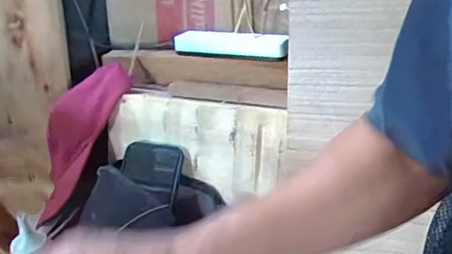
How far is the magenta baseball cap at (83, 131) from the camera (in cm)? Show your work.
Edges: (99, 67), (49, 220)
Physical size ~ 22.5 cm
Apparent size = sqrt((99 - 49)**2 + (220 - 67)**2) = 161 px
Focal length ~ 450 px
Depth = focal length * physical size / apparent size = 450 * 22.5 / 161 = 62.9 cm
